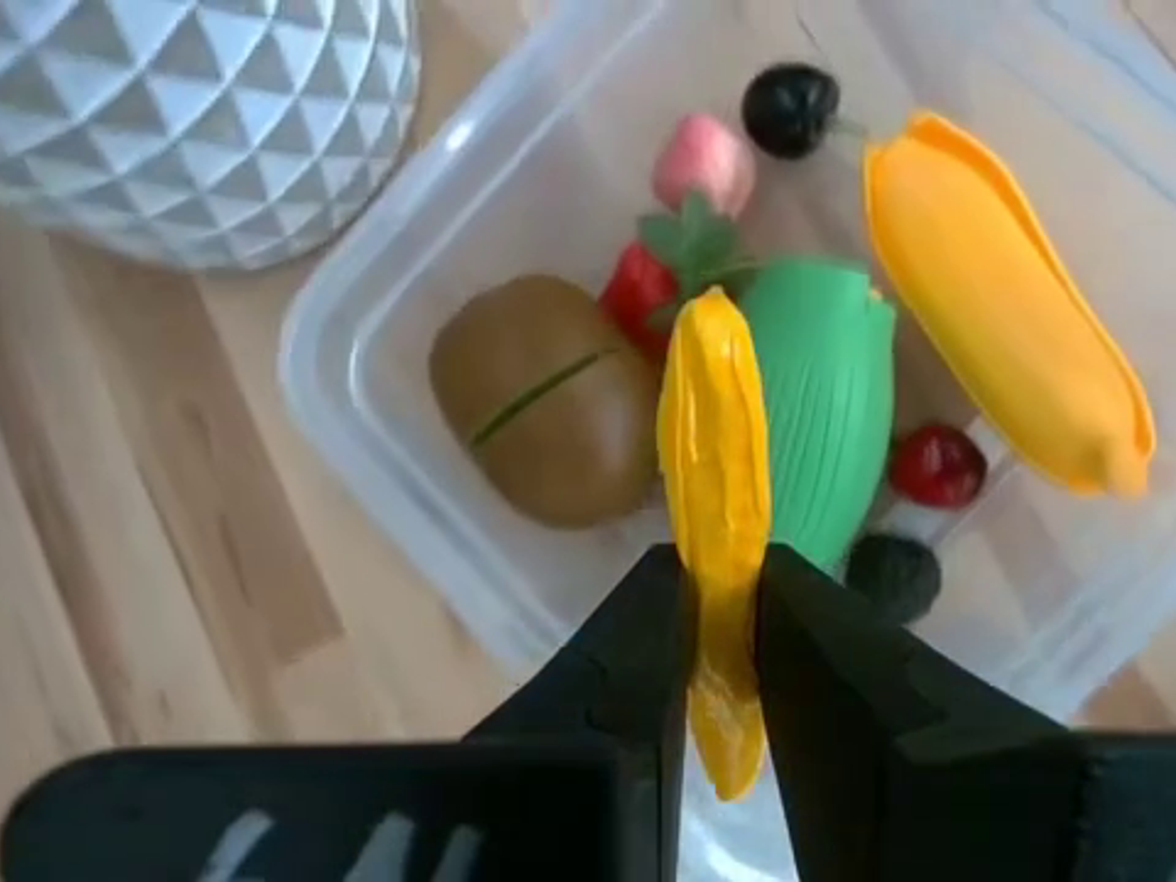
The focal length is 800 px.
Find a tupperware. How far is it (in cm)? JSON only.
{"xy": [356, 309], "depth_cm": 17.8}
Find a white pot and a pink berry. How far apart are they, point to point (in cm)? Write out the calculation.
White pot: at (162, 111), depth ≈ 17.0 cm
Pink berry: at (706, 162), depth ≈ 19.7 cm
Difference in the image plane ≈ 12.0 cm
Depth difference = 19.7 - 17.0 = 2.7 cm
Total distance = sqrt(difference in the image plane^2 + depth difference^2) = sqrt(12.0^2 + 2.7^2) = 12.3 cm
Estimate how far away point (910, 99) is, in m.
0.220
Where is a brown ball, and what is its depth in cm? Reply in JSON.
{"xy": [547, 429], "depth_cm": 18.3}
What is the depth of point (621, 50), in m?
0.236
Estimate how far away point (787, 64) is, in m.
0.207
